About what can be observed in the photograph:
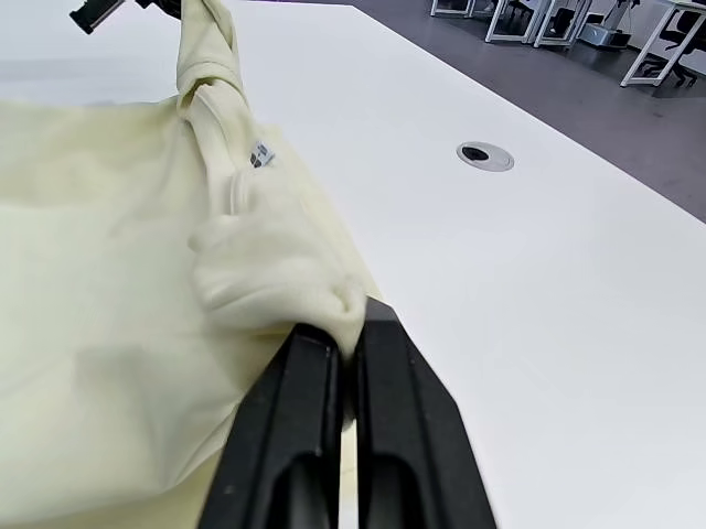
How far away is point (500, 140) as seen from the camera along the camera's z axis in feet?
1.214

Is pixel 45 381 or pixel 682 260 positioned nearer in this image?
pixel 45 381

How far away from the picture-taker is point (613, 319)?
0.700 ft

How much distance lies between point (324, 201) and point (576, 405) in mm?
204

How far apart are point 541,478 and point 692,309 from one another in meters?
0.185

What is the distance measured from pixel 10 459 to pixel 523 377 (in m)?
0.219

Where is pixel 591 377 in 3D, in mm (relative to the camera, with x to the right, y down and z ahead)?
(131, 52, 183)

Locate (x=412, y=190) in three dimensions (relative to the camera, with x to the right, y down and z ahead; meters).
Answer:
(0.052, -0.080, 0.286)

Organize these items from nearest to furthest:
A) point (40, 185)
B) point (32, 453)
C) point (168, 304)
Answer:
point (32, 453)
point (168, 304)
point (40, 185)

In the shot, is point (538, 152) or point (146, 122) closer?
point (146, 122)

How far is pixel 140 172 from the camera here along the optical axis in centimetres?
22.4

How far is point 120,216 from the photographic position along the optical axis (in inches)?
7.77

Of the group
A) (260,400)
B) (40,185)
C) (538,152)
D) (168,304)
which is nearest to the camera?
(260,400)

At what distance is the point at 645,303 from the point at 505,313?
106 millimetres

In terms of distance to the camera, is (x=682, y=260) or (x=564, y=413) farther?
(x=682, y=260)

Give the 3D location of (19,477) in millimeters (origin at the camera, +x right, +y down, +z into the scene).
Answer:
(-111, 65, 109)

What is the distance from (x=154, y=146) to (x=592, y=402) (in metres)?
0.315

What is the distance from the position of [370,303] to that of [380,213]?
19.1 cm

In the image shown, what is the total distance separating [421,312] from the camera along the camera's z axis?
199 millimetres

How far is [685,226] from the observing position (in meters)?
0.296

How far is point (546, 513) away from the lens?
5.40 inches

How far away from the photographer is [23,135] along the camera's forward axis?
228 millimetres

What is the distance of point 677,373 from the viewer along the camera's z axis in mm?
191
